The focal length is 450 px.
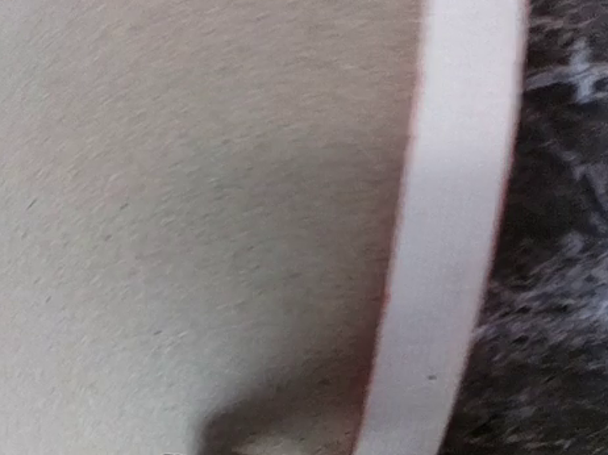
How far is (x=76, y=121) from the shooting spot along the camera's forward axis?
0.107 metres

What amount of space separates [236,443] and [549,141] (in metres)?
0.097

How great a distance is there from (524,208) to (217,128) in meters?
0.067

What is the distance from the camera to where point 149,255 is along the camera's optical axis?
103 millimetres

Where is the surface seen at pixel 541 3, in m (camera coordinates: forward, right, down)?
(0.076, 0.049, -0.047)

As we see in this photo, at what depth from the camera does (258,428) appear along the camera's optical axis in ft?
0.320

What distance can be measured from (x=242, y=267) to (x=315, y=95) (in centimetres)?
4.0

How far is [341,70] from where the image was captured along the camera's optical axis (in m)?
0.090

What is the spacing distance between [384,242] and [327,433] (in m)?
0.045

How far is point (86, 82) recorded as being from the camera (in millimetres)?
105

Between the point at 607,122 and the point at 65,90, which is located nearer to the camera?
the point at 607,122

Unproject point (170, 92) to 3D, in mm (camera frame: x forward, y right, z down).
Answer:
(100, -31, -32)

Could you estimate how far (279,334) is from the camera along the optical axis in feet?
0.316

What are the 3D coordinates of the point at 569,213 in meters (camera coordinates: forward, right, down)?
(0.079, 0.053, -0.003)

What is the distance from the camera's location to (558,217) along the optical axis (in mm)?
80

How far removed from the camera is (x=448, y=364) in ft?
0.276

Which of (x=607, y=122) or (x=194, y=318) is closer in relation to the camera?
(x=607, y=122)

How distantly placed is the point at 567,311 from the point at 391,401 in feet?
0.136

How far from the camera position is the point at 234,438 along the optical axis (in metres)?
0.099
